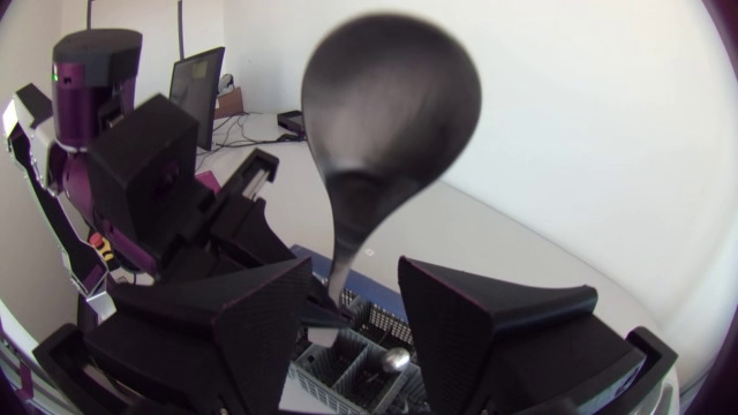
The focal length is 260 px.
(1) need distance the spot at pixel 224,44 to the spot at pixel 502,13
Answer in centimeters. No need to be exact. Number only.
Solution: 260
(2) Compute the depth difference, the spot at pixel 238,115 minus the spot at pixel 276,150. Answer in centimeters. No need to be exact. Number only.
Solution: 44
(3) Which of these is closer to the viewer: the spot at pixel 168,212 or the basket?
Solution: spot at pixel 168,212
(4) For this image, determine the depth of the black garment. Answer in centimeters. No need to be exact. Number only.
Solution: not in the image
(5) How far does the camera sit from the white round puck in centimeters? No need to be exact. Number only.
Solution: white round puck not visible
